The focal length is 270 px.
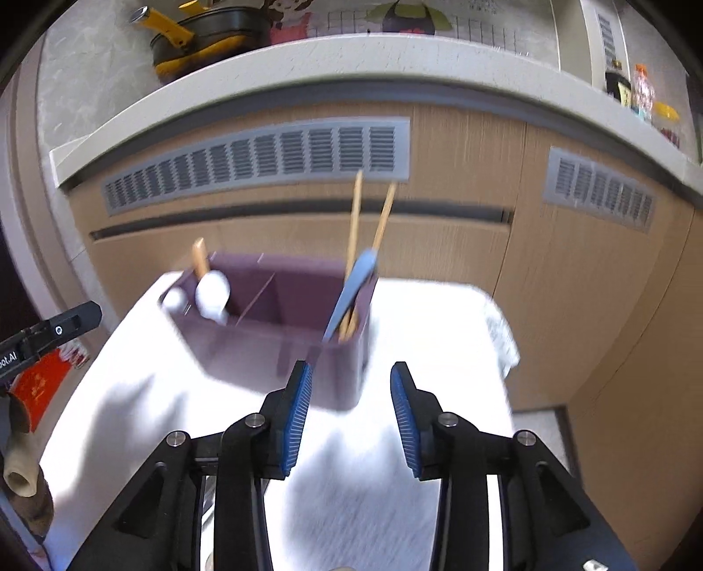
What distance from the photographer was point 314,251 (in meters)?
0.389

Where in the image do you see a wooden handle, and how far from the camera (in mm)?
(200, 257), 245 mm

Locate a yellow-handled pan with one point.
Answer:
(193, 39)

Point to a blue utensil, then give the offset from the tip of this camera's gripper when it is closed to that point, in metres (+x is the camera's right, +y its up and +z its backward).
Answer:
(353, 286), offset (0.002, 0.046, -0.079)

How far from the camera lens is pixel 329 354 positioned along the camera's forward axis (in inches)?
6.86

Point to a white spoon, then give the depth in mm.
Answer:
(213,291), 236 mm

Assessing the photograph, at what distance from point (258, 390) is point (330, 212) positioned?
246mm

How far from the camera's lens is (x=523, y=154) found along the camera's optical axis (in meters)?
0.255

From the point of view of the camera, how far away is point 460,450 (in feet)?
0.200

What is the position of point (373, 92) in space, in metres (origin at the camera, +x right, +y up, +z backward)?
(0.027, 0.238, -0.245)

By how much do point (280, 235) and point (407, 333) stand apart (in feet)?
0.744

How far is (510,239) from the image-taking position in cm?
32.8

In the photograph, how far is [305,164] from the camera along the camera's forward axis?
311mm

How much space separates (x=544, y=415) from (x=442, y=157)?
2.780ft

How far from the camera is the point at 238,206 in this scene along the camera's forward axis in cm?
36.5

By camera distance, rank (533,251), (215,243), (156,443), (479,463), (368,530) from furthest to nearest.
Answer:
(215,243), (533,251), (156,443), (368,530), (479,463)

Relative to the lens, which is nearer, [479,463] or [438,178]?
[479,463]

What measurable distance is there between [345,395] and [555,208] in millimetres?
366

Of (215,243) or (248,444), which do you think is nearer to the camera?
(248,444)

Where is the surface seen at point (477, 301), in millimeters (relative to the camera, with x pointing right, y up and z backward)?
(178, -4, -349)

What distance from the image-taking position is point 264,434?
0.234 feet
